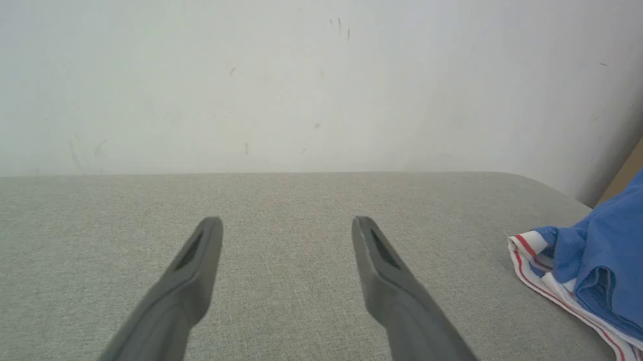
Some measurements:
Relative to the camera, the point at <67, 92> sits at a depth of 42.9 cm.
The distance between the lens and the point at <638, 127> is 91.3 cm.
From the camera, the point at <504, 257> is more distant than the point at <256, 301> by 11.1 cm.
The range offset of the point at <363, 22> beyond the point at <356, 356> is 32.2 cm.
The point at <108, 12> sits 40.7 cm from the camera.
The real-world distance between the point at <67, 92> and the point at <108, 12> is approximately 12.6 cm.
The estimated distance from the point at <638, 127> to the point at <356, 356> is 114.2 cm.
